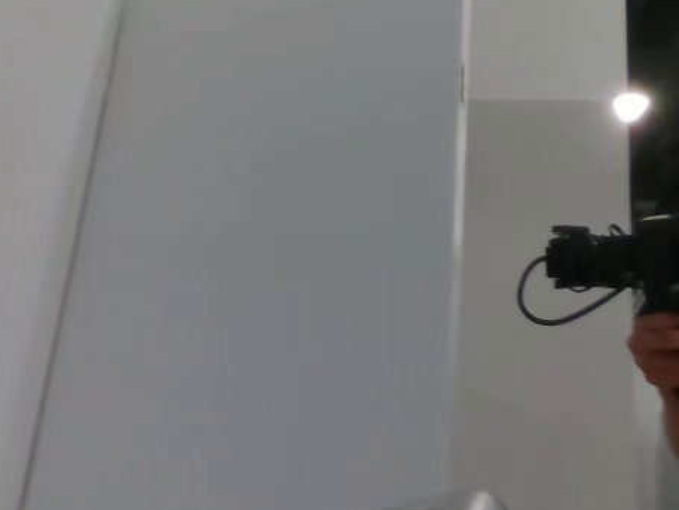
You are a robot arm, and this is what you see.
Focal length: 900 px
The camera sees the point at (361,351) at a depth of 89 cm.
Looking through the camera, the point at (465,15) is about 103 cm away.
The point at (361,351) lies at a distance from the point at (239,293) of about 14 cm.
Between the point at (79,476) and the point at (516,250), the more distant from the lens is the point at (516,250).
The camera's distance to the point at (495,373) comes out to 171 cm.
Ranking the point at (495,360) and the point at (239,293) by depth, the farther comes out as the point at (495,360).
